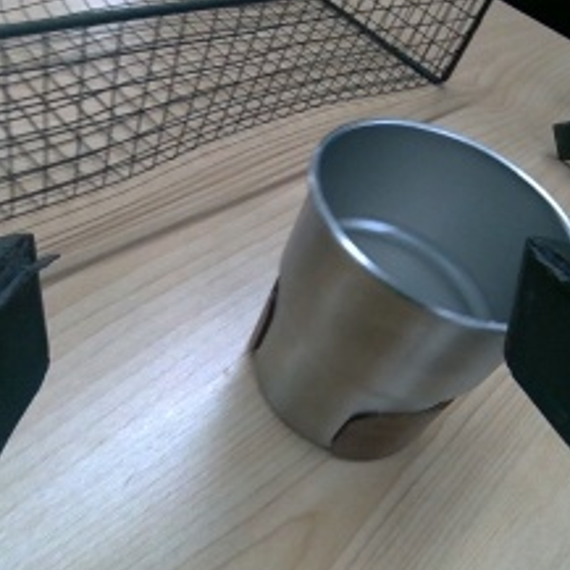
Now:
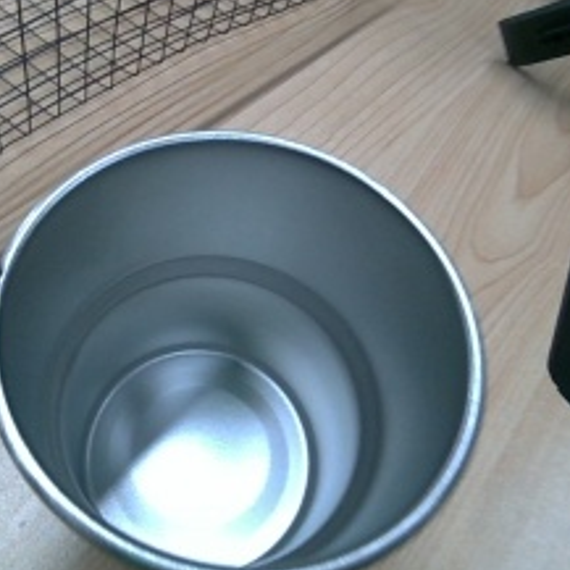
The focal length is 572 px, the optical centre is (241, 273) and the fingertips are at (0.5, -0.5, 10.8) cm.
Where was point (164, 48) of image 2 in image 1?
[297, 104]
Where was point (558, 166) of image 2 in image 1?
out of view
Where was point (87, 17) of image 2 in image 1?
[242, 74]
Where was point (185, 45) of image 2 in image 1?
[315, 104]
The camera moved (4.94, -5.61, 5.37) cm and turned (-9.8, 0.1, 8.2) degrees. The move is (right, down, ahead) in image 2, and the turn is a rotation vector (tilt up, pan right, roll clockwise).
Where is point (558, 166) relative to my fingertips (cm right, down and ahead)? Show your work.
Match in image 1: out of view, so can't triangulate
Depth by eye: about 25.1 cm
Right of the camera = (x - centre x) * depth / focal length = (558 - 241) * 25.1 / 572 = 13.9 cm
Down from the camera = (y - centre y) * depth / focal length = (166 - 273) * 25.1 / 572 = -4.7 cm
Offset = (right, down, depth) - fingertips = (13.9, -4.7, 25.1) - (0.5, -0.5, 10.8) = (13.4, -4.2, 14.3) cm
Between the fingers? no
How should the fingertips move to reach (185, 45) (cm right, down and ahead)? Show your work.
Match in image 1: (315, 104)
Lens distortion: small
Corrected for the turn = (315, 104) rotated by (9.8, -0.1, -8.2) degrees = (285, -19)
Shift in x = 285 - 185 = 100 px
Pixels from centre = 285 - 241 = 44 px
Depth = (focal length * move right - pixels from centre * move ahead) / shift = (572 * 4.94 - 44 * 5.37) / 100 = (2825.68 - 236.28) / 100 = 2589.4 / 100 = 25.9 cm
Right of the camera = (x - centre x) * depth / focal length = (185 - 241) * 25.9 / 572 = -2.5 cm
Down from the camera = (y - centre y) * depth / focal length = (45 - 273) * 25.9 / 572 = -10.3 cm
Offset = (right, down, depth) - fingertips = (-2.5, -10.3, 25.9) - (0.5, -0.5, 10.8) = (-3.0, -9.8, 15.1) cm
Between the fingers? no
